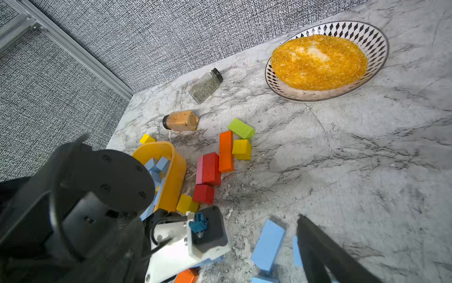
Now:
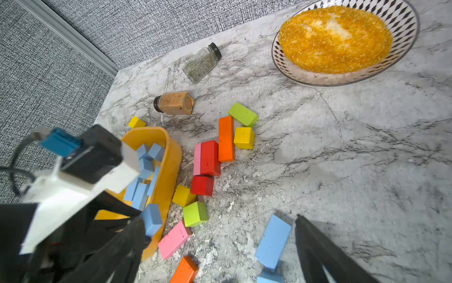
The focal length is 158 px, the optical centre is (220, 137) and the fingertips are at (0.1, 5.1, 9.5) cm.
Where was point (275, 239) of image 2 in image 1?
[269, 242]
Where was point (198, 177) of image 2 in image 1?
[200, 186]
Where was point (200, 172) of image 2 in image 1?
[202, 181]
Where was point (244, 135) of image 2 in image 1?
[241, 146]
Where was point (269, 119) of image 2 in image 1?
[264, 132]
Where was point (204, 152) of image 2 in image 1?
[206, 163]
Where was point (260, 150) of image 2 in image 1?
[257, 160]
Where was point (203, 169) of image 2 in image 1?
[204, 178]
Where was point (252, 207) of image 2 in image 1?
[249, 214]
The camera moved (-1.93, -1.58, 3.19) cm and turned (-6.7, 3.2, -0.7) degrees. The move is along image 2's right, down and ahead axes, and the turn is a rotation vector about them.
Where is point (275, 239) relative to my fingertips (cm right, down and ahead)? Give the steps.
Same point in image 1: (269, 242)
Lens distortion: small
With the camera's turn undone = (269, 242) rotated by (6.7, -3.2, 0.7) degrees = (256, 216)
Shift in y = 216 - 239 = -23 px
Pixels from centre = 216 - 137 = 79 px
Depth = (focal length * move down - pixels from centre * move ahead) / shift = (158 * (-1.58) - 79 * 3.19) / (-23) = (-249.64 - 252.01) / (-23) = -501.65 / (-23) = 21.8 cm
Right of the camera: about 7.7 cm
Down from the camera: about 13.1 cm
Offset = (right, down, depth) - fingertips = (7.7, 13.1, 21.8) - (0.1, 5.1, 9.5) = (7.6, 8.0, 12.3) cm
Between the fingers? no
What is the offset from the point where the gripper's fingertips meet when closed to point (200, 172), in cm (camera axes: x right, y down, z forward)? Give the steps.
Same point in image 1: (202, 181)
Lens distortion: small, but non-square pixels can throw off triangulation
Depth by eye: about 29.9 cm
Right of the camera: about -3.7 cm
Down from the camera: about 6.2 cm
Offset = (right, down, depth) - fingertips = (-3.7, 6.2, 29.9) - (0.1, 5.1, 9.5) = (-3.8, 1.1, 20.4) cm
Between the fingers? no
